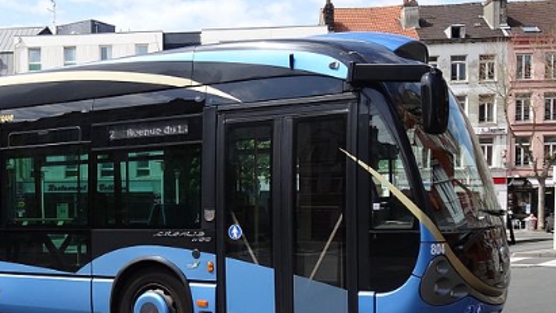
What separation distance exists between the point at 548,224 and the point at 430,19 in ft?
60.6

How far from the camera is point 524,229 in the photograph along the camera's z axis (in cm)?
4999

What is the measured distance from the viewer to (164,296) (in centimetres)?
762

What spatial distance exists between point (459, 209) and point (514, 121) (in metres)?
49.9

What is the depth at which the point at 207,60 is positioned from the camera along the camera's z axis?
7.65 m

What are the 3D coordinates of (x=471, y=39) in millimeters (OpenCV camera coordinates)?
(13776, -8297, 54948)

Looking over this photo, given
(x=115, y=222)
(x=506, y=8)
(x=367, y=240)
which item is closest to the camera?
(x=367, y=240)

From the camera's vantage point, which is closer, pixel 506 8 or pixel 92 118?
pixel 92 118

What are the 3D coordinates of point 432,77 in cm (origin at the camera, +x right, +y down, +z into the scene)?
(128, -65, 641)

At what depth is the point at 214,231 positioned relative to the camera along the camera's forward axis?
7.34 m

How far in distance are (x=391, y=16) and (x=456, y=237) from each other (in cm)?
5413

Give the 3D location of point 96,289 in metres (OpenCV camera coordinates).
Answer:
(-1.93, 1.41, 8.00)

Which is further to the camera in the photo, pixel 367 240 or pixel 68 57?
pixel 68 57

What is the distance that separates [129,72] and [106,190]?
50.8 inches

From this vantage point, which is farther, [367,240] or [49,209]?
[49,209]

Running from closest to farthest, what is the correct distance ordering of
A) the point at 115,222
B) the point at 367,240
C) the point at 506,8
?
1. the point at 367,240
2. the point at 115,222
3. the point at 506,8

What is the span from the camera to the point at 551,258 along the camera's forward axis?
76.7 ft

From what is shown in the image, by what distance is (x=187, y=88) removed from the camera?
25.3 feet

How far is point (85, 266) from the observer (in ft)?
26.6

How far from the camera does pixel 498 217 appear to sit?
7.31 metres

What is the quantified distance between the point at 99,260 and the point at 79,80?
2030 millimetres

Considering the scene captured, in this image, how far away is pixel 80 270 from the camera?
814 cm

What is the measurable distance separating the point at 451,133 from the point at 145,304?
345 cm
